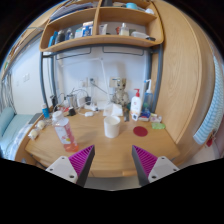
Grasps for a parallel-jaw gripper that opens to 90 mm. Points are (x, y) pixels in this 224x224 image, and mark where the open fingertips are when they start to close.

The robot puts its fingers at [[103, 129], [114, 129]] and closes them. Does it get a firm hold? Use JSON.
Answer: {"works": false, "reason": "finger_hits_object"}

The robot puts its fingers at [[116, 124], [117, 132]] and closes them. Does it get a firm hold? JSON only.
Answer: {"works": true}

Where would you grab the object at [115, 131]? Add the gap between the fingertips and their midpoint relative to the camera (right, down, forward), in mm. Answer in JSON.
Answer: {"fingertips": [[102, 128], [121, 128]], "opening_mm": 88, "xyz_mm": [-1, 78, 404]}

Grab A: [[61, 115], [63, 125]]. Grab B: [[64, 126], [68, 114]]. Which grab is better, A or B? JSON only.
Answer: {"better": "A", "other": "slips"}

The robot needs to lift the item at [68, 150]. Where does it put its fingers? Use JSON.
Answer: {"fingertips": [[48, 123], [69, 119]]}

